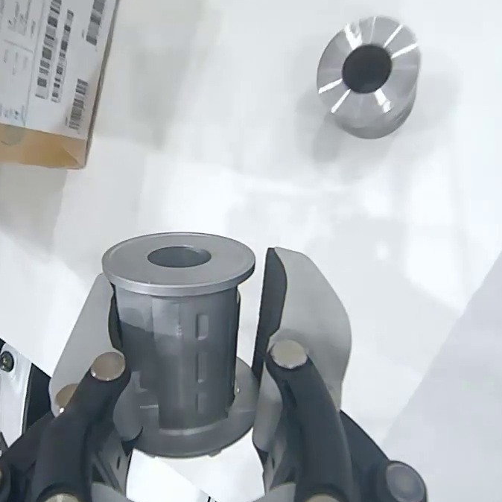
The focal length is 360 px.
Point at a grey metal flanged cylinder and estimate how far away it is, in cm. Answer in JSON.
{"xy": [176, 283], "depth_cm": 9.3}
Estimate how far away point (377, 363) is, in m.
0.21
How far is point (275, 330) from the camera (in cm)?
9.4
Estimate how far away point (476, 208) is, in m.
0.17
